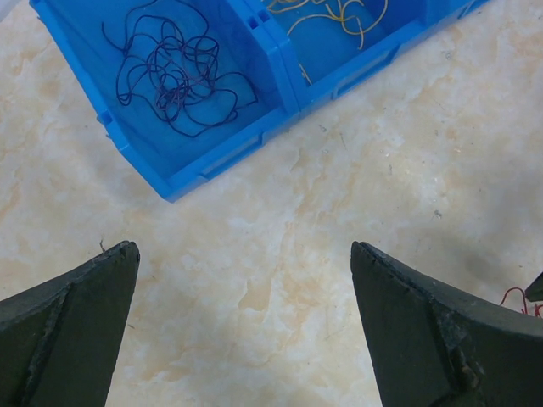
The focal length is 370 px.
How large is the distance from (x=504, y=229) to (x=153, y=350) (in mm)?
373

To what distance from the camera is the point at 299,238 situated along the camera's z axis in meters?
0.381

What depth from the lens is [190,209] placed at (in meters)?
0.388

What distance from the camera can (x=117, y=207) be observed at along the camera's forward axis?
390 mm

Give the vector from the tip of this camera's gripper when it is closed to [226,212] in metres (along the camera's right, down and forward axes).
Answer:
(-0.036, -0.010, 0.238)

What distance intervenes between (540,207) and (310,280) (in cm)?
23.7

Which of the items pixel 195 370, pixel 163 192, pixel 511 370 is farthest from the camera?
pixel 195 370

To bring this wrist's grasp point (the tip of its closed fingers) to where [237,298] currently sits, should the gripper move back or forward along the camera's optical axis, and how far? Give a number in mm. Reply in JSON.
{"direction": "forward", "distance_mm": 225}

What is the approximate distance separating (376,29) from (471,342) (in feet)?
1.308

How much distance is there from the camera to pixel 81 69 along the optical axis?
29.1cm

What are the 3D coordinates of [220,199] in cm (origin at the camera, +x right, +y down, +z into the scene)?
(-5.6, -0.4, 38.9)

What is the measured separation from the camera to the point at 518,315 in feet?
0.278

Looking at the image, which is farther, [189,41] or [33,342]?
[189,41]

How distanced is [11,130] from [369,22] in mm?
427

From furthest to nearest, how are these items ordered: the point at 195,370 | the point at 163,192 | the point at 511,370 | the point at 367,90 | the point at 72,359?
the point at 367,90 → the point at 195,370 → the point at 163,192 → the point at 72,359 → the point at 511,370

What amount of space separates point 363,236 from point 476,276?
0.114 metres

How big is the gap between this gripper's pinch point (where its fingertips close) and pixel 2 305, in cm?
8.5

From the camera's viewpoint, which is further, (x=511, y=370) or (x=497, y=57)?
(x=497, y=57)

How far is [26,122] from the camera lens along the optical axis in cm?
40.7

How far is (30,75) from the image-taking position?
416 mm

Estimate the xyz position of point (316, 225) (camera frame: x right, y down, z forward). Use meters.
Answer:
(0.046, 0.022, 0.383)

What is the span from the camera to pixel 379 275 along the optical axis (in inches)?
4.70

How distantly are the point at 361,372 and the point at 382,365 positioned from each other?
0.274m

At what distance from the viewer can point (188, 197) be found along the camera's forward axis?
0.390 meters

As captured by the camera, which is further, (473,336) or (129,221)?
(129,221)

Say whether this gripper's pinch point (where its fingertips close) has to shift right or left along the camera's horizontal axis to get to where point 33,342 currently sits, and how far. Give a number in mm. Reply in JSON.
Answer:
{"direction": "left", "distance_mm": 38}

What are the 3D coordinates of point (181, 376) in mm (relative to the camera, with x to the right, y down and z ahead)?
(-91, 175, 364)
